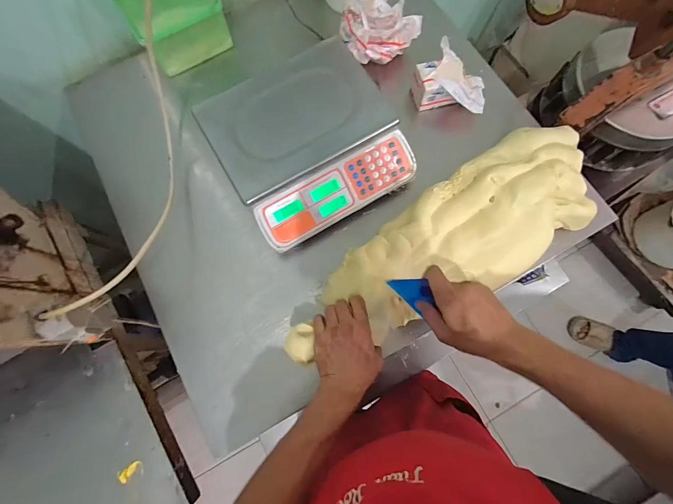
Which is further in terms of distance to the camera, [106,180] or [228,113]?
[106,180]

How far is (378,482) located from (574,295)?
1.577m

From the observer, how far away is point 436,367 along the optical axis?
1420 millimetres

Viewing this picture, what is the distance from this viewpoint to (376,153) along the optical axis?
58.9 cm

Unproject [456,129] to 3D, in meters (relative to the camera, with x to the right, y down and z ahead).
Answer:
(0.278, -0.284, 0.717)

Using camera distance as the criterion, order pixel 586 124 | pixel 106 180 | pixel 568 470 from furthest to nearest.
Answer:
pixel 568 470
pixel 106 180
pixel 586 124

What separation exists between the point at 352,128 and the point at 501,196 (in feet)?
0.996

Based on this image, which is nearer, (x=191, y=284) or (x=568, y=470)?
(x=191, y=284)

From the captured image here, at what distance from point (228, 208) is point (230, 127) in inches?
8.71

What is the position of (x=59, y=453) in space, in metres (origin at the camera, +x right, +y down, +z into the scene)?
(-0.571, 0.415, 0.640)

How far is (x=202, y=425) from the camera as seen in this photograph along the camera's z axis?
55.2 cm

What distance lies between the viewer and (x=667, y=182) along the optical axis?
3.736 ft

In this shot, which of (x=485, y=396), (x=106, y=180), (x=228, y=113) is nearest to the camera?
(x=228, y=113)

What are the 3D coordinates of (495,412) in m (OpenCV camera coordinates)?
(0.666, 0.672, 1.296)

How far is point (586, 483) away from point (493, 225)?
3.699 ft

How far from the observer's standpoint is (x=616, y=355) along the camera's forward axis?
135.9 centimetres

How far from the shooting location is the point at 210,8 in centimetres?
67.1

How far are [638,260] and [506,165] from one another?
3.875 ft

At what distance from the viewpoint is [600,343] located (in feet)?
4.187

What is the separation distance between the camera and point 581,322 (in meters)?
1.362

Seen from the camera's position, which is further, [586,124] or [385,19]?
[385,19]

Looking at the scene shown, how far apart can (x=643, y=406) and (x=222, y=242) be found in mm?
725

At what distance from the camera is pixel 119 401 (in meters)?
0.621
